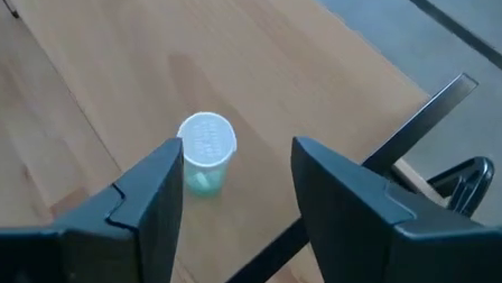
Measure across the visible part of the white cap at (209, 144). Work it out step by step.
True span ≈ 2.6 cm
Edges: (198, 112), (216, 165)
Span in pixels = √((216 − 198)² + (165 − 112)²) = 56 px
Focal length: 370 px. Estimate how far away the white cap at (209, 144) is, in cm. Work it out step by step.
Distance from the camera = focal length × true span ÷ span in pixels = 370 × 2.6 ÷ 56 = 17.2 cm
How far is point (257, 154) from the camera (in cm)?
22.4
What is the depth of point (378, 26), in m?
1.532
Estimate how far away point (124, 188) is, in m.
0.072
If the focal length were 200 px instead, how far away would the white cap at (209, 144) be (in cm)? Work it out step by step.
Distance from the camera = focal length × true span ÷ span in pixels = 200 × 2.6 ÷ 56 = 9.3 cm
